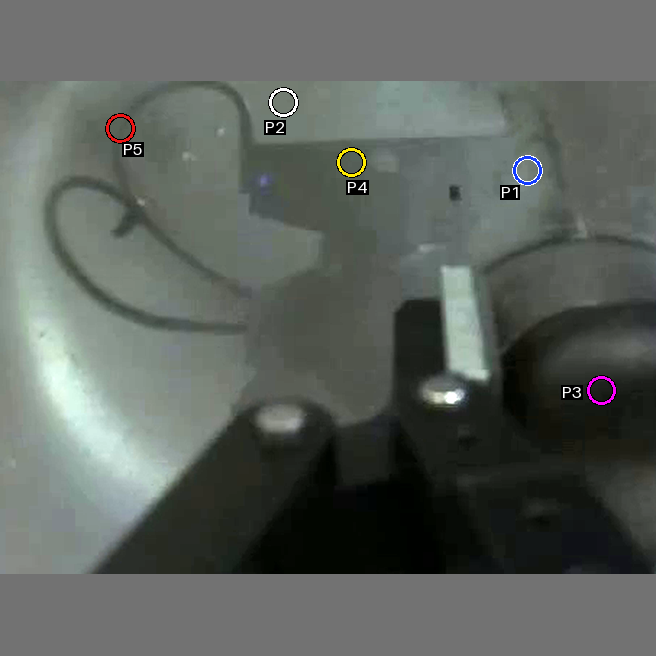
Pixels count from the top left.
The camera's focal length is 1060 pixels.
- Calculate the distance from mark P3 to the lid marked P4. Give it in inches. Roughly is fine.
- approx. 3 inches
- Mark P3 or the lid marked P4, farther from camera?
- the lid marked P4
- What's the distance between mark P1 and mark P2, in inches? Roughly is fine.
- approx. 2 inches
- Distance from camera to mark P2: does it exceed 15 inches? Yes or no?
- no
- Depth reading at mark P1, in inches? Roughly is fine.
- approx. 8 inches
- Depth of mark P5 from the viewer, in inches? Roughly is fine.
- approx. 8 inches
